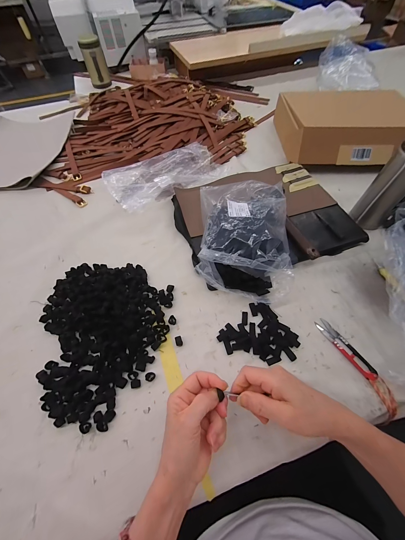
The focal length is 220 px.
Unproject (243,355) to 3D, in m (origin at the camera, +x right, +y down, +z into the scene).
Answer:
(0.065, 0.136, 0.345)

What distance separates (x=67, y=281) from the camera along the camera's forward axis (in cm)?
41.4

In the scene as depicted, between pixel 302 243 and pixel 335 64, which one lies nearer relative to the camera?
pixel 302 243

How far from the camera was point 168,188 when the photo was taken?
537 millimetres

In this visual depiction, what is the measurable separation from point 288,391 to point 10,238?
61.8cm

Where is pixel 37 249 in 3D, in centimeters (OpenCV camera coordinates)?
(-36.0, -4.4, 46.8)

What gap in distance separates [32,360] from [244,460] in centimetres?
34.6

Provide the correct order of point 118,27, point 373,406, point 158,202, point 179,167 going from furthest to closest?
point 118,27 → point 179,167 → point 158,202 → point 373,406

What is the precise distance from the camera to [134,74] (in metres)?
1.010

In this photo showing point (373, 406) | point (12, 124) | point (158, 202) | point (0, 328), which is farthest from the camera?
point (12, 124)

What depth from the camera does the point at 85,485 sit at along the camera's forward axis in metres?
0.269

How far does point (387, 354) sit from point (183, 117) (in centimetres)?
78.0

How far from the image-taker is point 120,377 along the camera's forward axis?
1.070 ft

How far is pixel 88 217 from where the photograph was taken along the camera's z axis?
0.511 meters

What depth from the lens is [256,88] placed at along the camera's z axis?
952 millimetres

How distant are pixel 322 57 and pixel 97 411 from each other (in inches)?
54.04

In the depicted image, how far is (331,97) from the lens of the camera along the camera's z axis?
65.3 cm

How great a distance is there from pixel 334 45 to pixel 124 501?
4.764ft

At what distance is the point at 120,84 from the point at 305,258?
3.801 feet

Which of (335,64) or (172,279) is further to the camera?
(335,64)

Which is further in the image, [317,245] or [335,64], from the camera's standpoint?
[335,64]

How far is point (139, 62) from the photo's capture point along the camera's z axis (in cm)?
104.6

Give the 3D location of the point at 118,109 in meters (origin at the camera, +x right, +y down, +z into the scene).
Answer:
(-0.288, -0.546, 0.733)
